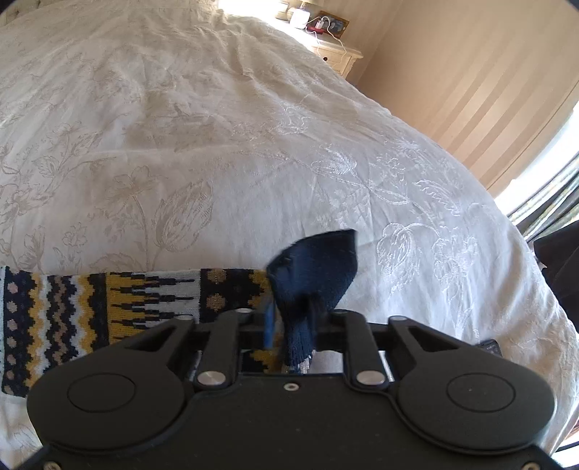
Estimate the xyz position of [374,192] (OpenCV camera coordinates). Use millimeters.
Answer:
(71, -39, 227)

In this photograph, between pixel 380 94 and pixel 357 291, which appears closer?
pixel 357 291

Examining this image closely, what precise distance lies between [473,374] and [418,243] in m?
0.183

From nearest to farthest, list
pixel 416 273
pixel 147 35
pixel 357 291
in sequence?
pixel 357 291 → pixel 416 273 → pixel 147 35

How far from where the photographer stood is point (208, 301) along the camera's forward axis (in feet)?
0.530

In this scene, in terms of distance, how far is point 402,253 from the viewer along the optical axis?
209mm

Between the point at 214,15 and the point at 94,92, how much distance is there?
756mm

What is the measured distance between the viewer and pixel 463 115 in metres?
0.914

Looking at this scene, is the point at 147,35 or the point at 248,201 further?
the point at 147,35

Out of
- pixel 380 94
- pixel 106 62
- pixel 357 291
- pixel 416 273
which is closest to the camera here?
pixel 357 291

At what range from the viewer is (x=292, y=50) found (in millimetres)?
616

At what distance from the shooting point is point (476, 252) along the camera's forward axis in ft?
0.800

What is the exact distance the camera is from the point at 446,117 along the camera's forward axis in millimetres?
1021

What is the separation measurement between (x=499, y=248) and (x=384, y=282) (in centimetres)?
19.5

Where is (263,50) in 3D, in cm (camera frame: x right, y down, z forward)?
(-7.7, -50.3, 59.7)

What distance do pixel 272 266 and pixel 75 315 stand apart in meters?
0.181

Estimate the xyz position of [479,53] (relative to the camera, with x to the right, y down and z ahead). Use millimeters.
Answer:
(816, -803, 755)

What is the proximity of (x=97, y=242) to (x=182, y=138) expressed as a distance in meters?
0.149

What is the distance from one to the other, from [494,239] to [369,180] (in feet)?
0.618

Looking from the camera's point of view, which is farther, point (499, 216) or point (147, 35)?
point (147, 35)

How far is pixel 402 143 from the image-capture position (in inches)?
11.51

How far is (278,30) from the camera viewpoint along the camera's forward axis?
2.402 ft

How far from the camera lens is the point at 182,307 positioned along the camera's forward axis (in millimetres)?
159
